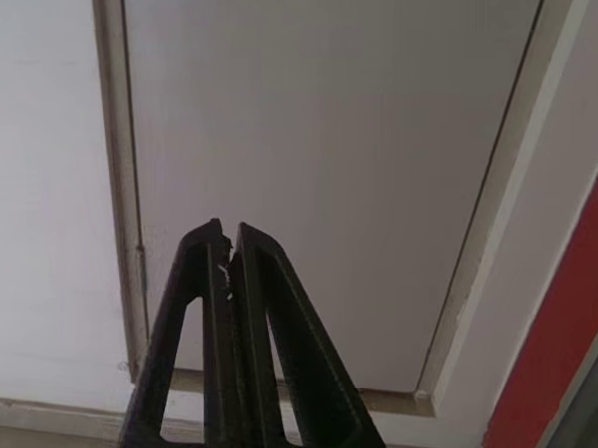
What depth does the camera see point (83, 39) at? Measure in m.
0.85 m.
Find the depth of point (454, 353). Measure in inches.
47 in.
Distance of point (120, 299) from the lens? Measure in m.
1.12 m.
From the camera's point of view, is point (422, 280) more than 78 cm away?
Yes.
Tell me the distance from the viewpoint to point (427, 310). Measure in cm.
116 cm.
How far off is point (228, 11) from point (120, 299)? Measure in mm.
524 mm.
